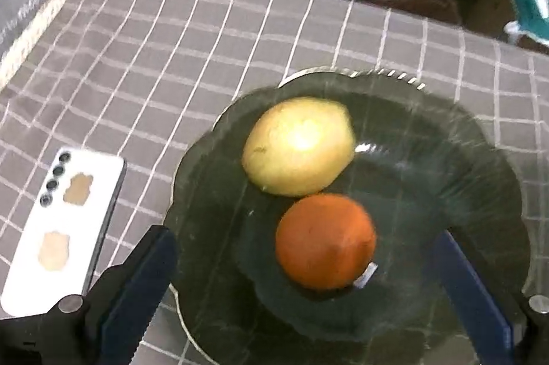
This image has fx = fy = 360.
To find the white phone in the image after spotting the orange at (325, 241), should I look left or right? left
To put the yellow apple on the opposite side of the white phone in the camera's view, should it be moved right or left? left
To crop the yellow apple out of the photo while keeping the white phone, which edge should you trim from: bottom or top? top
